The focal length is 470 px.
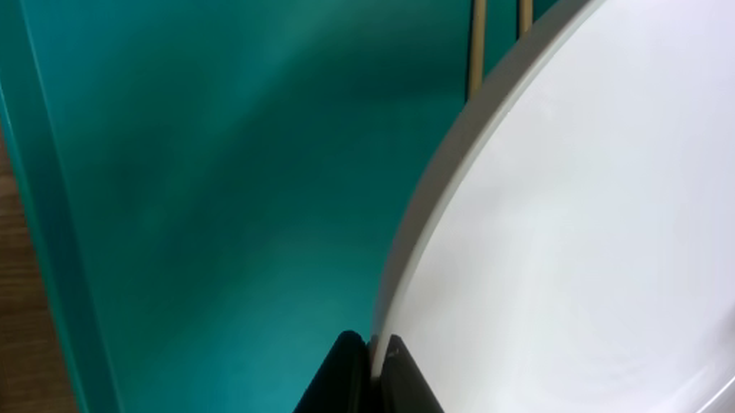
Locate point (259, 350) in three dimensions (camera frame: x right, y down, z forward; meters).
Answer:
(-0.068, 0.091, 0.299)

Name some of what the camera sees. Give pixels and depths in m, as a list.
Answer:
- plate [629,216]: 0.110 m

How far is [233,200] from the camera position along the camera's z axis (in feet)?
0.884

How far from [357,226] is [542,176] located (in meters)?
0.204

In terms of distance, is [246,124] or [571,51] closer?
[571,51]

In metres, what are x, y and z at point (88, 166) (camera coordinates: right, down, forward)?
(-0.148, -0.022, 0.247)

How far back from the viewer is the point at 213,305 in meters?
0.284

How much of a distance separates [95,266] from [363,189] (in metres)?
0.157

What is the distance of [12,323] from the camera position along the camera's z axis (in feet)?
0.859

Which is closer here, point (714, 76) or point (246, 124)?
point (714, 76)

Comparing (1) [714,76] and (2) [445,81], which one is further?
(2) [445,81]

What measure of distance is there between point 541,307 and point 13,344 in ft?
0.955

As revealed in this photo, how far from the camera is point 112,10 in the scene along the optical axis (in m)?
0.230

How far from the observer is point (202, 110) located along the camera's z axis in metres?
0.252

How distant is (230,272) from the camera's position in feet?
0.921

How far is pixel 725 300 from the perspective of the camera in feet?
0.477

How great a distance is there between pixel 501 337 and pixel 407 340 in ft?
0.082

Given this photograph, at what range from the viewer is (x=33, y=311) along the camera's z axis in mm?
263
